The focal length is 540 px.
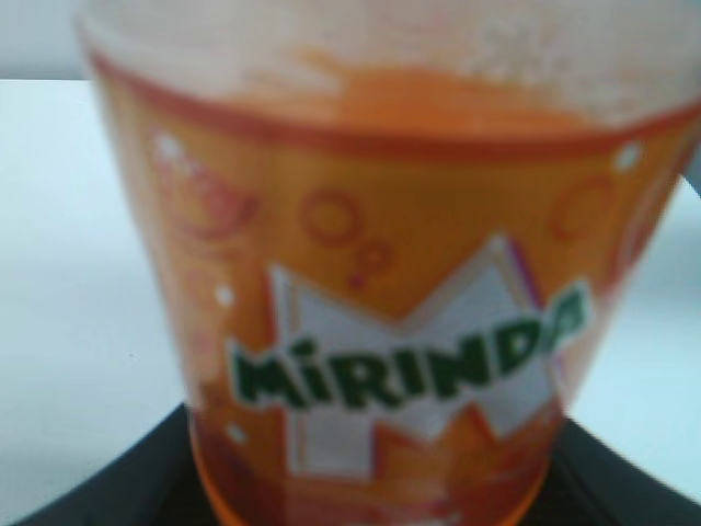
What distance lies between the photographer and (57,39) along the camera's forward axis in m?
0.303

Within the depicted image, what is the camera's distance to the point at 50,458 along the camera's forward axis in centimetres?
18.8

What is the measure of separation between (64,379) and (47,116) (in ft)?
0.559

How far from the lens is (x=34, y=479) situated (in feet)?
0.601

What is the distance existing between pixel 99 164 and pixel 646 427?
0.290m

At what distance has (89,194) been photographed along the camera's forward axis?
27.8 cm

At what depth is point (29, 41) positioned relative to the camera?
1.011 feet

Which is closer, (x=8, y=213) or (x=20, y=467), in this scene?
(x=20, y=467)

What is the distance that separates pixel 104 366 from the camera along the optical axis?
0.215m

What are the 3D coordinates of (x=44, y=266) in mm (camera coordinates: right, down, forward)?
(-140, 8, 246)

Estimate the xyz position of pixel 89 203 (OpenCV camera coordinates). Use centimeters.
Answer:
(-13.3, -2.3, 27.3)

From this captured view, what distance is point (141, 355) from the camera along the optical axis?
219 mm

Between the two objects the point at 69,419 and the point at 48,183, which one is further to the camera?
the point at 48,183

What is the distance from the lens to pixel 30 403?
0.202m

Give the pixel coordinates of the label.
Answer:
(404, 329)

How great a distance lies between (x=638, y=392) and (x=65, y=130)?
1.041ft

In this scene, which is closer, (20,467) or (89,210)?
(20,467)

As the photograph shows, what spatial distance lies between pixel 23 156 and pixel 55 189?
34mm
